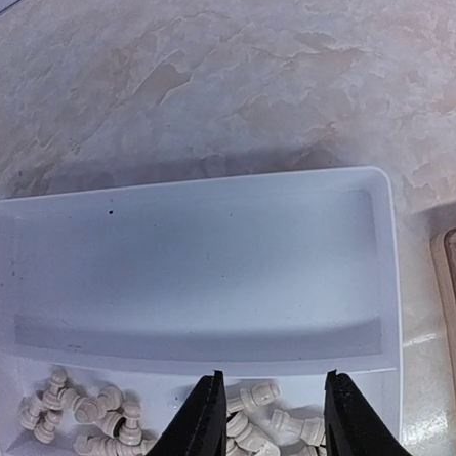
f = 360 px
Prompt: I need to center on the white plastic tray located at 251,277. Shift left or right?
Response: Easy: left.

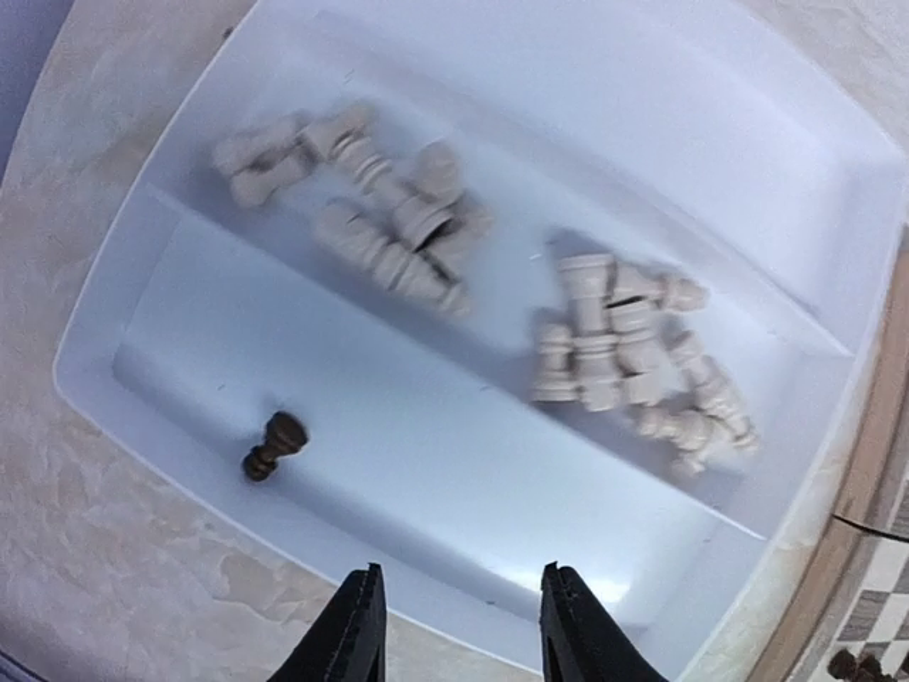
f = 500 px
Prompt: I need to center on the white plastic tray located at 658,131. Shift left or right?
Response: Easy: right.

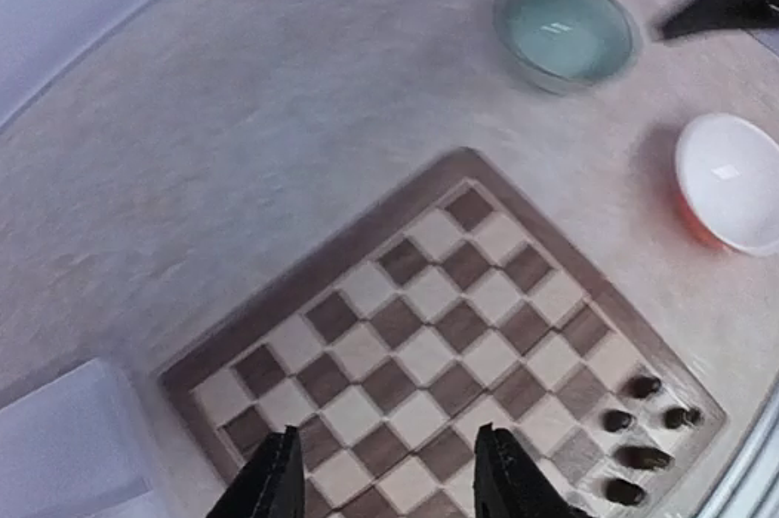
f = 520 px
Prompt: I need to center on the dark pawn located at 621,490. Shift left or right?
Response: Easy: right.

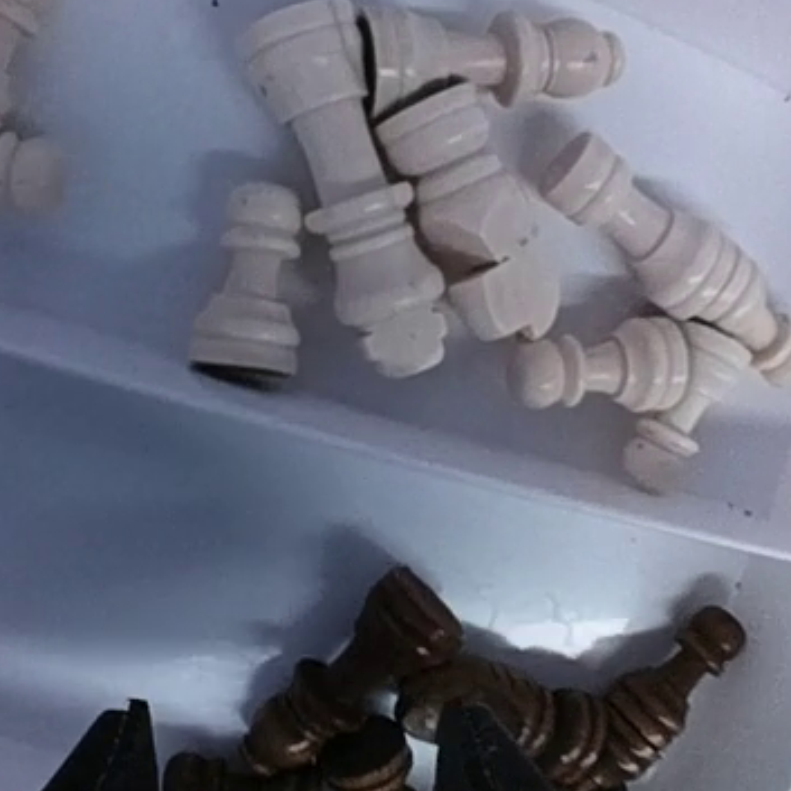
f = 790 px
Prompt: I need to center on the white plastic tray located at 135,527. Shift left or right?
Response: Easy: left.

